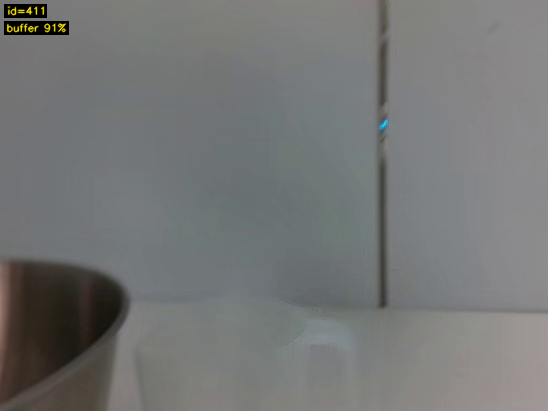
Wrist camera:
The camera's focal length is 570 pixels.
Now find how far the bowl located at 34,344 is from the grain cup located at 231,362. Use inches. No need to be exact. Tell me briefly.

Close to 6 inches.

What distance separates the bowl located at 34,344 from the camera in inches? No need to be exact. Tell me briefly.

The camera is 11 inches from the bowl located at 34,344.

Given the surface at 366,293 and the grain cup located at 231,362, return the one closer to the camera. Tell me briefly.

The grain cup located at 231,362 sits closer.

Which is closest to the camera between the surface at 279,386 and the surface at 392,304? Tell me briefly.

That's the surface at 279,386.

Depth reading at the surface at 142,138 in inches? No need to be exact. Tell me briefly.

I'd say 19 inches.

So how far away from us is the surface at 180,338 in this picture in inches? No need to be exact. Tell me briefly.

The depth is 17 inches.

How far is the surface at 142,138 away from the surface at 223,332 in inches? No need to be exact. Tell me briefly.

roughly 7 inches

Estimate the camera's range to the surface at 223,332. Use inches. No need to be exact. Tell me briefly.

Somewhere near 17 inches.

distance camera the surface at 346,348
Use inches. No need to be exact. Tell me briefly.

Approximately 16 inches.

